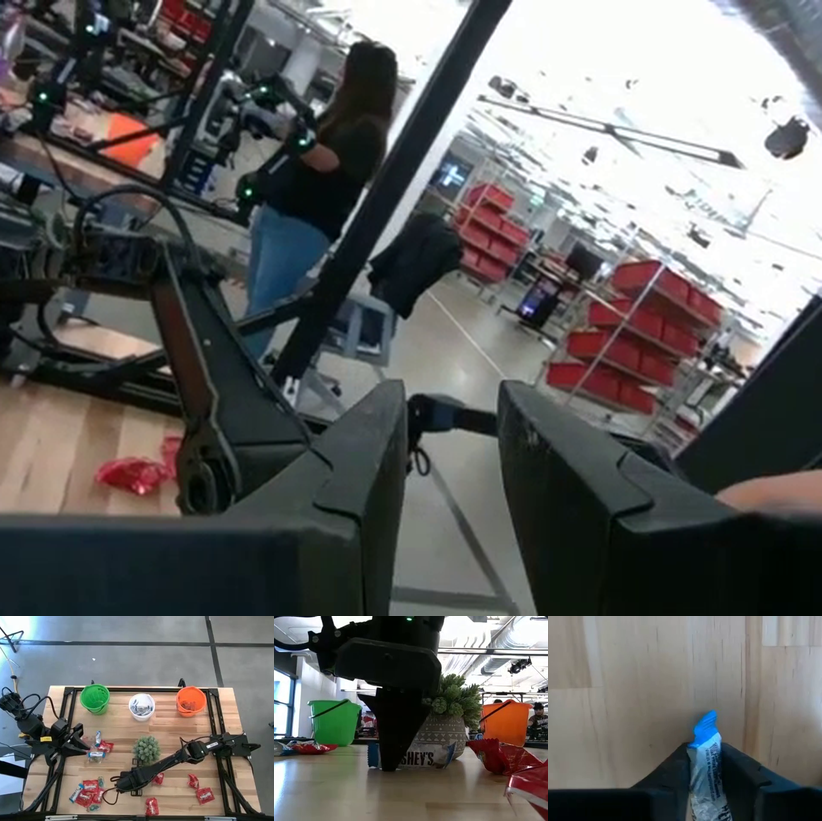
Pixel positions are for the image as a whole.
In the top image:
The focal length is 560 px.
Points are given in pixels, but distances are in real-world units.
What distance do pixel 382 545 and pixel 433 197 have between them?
5.500 meters

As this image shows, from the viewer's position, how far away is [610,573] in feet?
0.201

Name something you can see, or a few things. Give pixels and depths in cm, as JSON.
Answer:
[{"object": "person", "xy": [310, 171], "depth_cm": 191.7}]

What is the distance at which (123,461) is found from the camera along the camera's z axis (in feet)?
2.033

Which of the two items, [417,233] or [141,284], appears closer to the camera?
[141,284]

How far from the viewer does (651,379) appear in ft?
15.092

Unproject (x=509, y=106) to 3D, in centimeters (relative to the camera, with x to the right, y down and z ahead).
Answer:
(91.3, -187.0, 517.0)

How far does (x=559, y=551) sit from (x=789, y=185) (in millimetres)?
4897

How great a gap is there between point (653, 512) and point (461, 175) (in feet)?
18.130

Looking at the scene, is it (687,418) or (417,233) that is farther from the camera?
(687,418)

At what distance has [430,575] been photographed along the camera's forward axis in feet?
7.083

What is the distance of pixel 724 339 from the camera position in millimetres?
4440

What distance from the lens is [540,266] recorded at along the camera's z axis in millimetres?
5481

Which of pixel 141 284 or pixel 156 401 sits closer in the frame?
pixel 141 284

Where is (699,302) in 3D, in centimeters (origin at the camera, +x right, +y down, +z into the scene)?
(229.7, -4.7, 442.0)

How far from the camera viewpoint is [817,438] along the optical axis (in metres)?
2.600

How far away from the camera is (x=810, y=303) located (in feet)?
9.826

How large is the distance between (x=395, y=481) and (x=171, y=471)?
67.1 cm
